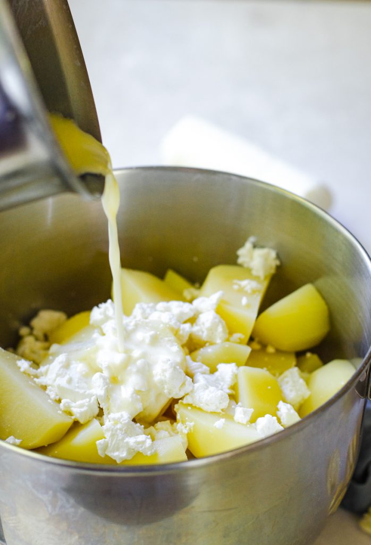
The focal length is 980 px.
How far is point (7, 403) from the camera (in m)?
0.533
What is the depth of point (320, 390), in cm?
57.6
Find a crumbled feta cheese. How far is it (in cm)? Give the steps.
Position in the image: (123, 438)
Edges: (102, 431), (154, 448)
Apparent size = sqrt((154 - 102)^2 + (448 - 431)^2) = 55 px
True size: about 2.8 cm
Depth = focal length * true size / apparent size = 980 * 2.8 / 55 = 49.9 cm
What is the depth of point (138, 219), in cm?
66.1
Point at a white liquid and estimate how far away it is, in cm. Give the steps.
Position in the image: (115, 250)
Edges: (110, 172), (121, 350)
Apparent size = sqrt((121 - 110)^2 + (350 - 172)^2) = 178 px
True size: about 10.1 cm
Depth = focal length * true size / apparent size = 980 * 10.1 / 178 = 55.6 cm
